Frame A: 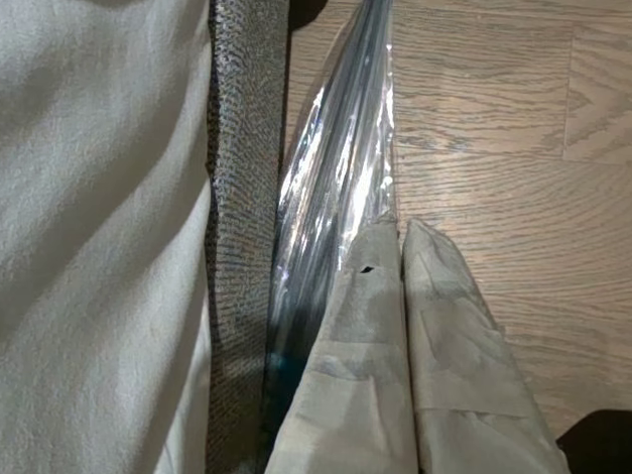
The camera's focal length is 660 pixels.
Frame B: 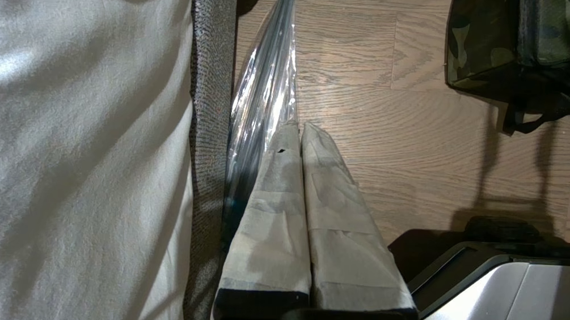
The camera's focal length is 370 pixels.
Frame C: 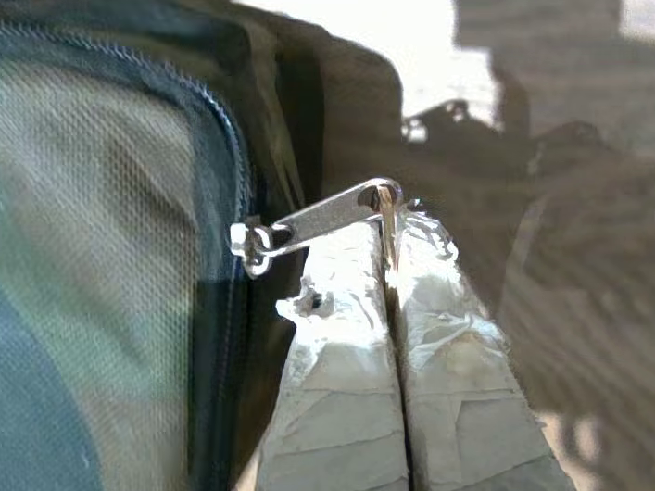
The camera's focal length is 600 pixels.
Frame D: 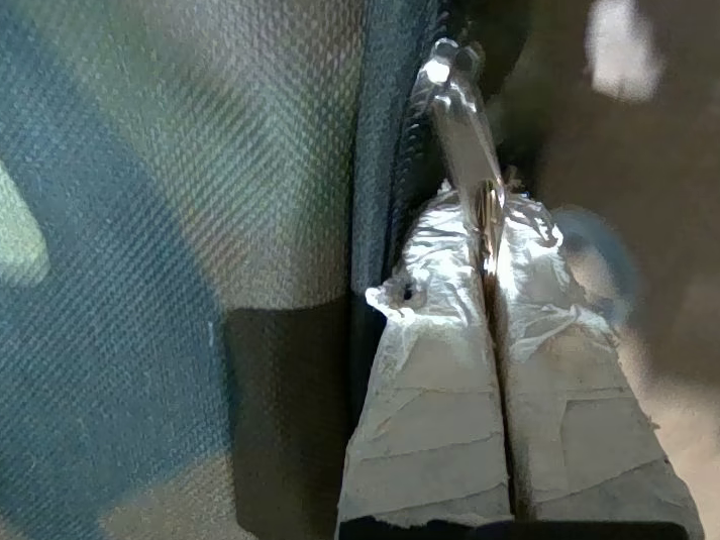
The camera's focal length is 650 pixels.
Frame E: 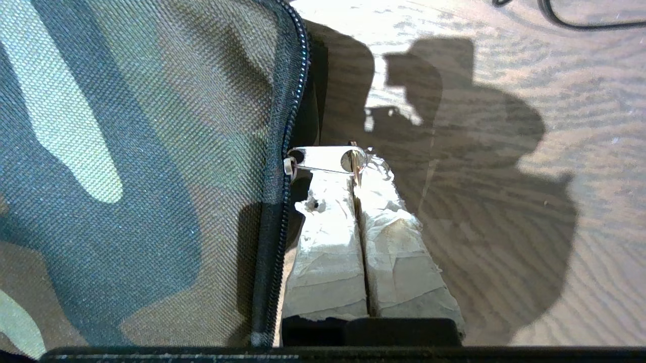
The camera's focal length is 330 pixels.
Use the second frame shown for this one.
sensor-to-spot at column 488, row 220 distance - 25.0 in
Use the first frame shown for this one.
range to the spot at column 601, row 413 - 24.1 in
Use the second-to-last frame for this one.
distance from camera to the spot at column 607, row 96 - 9.6 in
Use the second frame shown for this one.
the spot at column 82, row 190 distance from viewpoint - 5.6 in
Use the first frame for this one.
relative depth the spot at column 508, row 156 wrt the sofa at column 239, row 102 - 11.2 in
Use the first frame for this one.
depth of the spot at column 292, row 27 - 25.4 in
